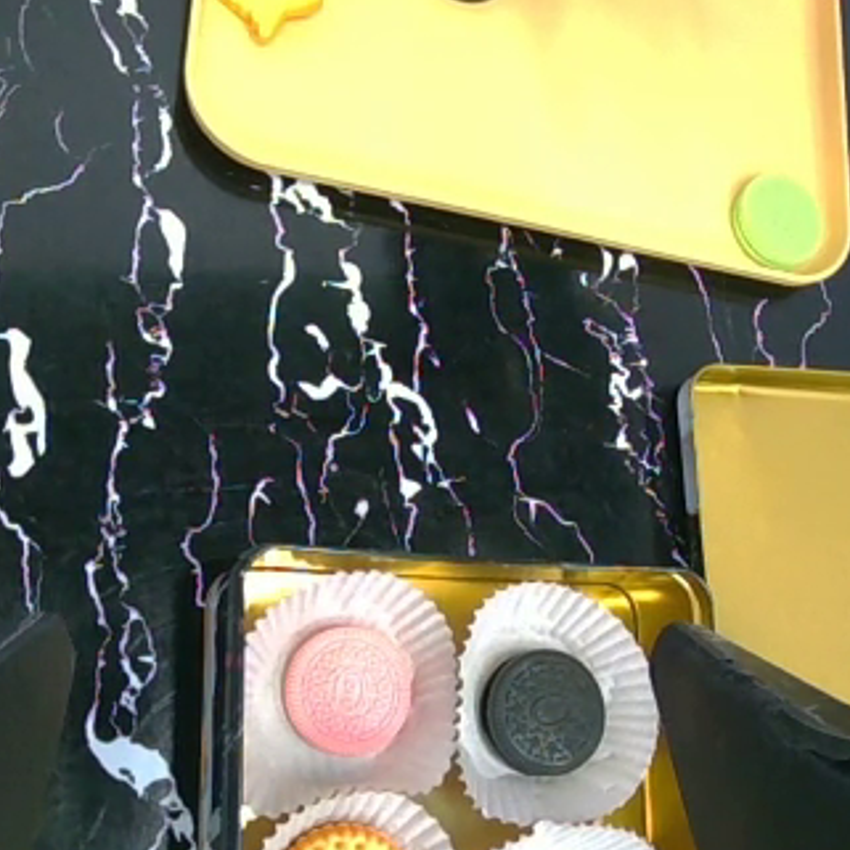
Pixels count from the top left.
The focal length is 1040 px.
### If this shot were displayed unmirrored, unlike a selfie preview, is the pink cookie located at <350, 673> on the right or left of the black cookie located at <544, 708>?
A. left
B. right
A

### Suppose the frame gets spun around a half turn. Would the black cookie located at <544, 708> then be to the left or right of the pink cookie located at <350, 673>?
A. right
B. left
B

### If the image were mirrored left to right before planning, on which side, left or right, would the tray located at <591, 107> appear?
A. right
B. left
B

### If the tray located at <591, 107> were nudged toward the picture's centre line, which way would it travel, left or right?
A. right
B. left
B

